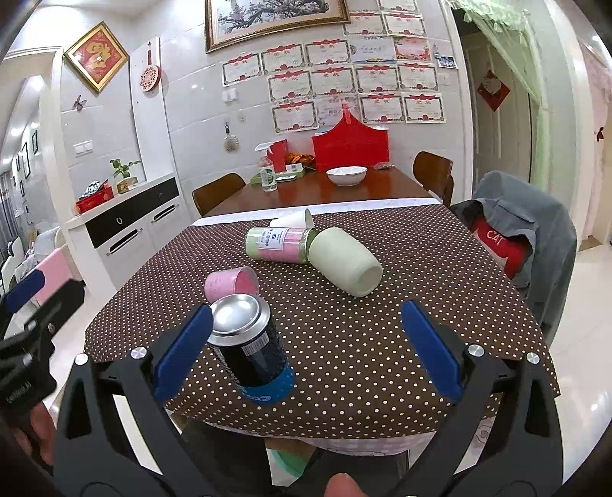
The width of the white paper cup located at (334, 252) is 0.071 m.
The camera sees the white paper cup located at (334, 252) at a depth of 0.341 m.
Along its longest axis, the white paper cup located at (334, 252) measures 0.121 m.
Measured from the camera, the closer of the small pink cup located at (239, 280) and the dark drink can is the dark drink can.
